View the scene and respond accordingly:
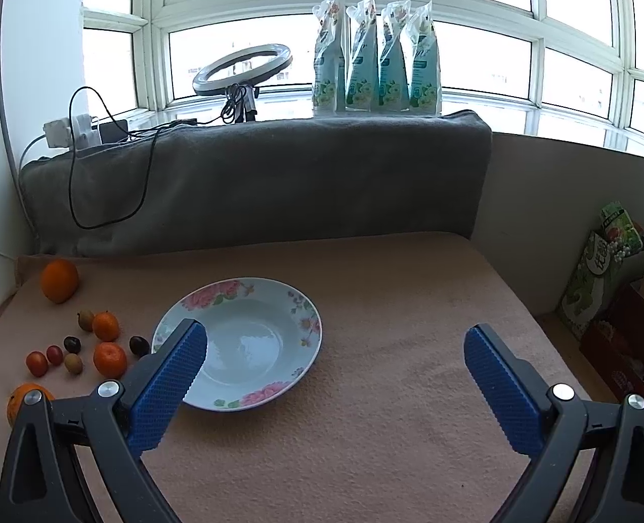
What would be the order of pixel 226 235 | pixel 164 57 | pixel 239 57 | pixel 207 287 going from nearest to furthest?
pixel 207 287
pixel 226 235
pixel 239 57
pixel 164 57

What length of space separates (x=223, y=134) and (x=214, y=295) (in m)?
0.21

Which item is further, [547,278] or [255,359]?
[547,278]

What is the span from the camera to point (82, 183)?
1.207 feet

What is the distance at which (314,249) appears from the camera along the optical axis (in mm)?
456

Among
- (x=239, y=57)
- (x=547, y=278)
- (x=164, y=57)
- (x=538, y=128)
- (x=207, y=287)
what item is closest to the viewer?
(x=207, y=287)

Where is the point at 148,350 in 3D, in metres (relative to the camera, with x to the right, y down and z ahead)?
(-0.199, 0.106, 0.311)

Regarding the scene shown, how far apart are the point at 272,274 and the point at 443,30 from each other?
1.15 metres

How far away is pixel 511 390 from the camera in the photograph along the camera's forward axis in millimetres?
72

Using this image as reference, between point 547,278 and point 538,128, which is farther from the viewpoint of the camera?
point 538,128

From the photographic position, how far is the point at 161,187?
38.9 centimetres

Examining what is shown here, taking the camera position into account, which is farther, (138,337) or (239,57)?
(239,57)

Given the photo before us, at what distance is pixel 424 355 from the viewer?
29.5 cm

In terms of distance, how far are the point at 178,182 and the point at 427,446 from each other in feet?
1.37

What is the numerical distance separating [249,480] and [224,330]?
0.18 meters

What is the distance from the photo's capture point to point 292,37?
92.1 centimetres

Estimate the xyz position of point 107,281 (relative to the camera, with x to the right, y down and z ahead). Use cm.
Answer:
(-34.2, 4.0, 41.2)

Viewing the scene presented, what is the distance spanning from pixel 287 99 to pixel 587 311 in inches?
44.26

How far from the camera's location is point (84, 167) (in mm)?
355

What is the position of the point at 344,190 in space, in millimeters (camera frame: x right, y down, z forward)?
(31, -98, 423)

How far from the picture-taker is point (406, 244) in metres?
0.46

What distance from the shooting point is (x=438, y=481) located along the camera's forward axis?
186mm

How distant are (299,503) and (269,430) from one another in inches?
2.83
